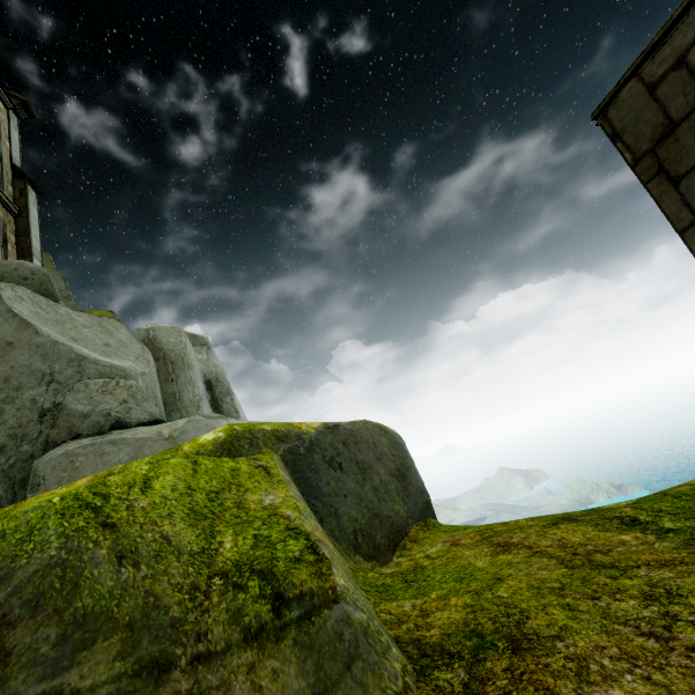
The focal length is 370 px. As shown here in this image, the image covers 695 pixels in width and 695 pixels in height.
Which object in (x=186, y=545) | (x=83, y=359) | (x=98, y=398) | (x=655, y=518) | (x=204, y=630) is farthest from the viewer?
(x=83, y=359)

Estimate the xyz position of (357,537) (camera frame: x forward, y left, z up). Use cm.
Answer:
(248, -7, -129)

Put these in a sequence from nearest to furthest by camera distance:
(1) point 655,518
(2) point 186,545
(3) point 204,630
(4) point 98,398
(3) point 204,630
(2) point 186,545
(1) point 655,518
(4) point 98,398

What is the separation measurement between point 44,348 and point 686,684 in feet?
31.3

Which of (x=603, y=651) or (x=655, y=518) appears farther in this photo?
(x=655, y=518)

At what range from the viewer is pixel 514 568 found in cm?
170

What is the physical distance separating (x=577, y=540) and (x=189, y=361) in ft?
43.4

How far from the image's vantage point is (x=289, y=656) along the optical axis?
925 mm

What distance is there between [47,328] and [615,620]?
10.1 metres

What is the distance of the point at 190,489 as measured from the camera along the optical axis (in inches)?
59.7

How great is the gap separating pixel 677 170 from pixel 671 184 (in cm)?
11

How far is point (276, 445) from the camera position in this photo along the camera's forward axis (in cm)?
252

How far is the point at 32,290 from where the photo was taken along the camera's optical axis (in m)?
9.75

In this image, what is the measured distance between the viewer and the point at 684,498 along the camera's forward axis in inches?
95.3

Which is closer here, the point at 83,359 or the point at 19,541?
the point at 19,541

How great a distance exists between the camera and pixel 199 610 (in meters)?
1.04

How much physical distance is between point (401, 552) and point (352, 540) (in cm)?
44

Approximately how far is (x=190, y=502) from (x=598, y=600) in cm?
154

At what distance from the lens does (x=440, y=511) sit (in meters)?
77.5

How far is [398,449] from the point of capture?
11.9 feet

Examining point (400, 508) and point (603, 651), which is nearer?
point (603, 651)

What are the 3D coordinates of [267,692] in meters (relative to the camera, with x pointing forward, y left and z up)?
(0.86, 0.19, -0.81)

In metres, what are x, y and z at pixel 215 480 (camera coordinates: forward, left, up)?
(1.65, 0.58, -0.60)
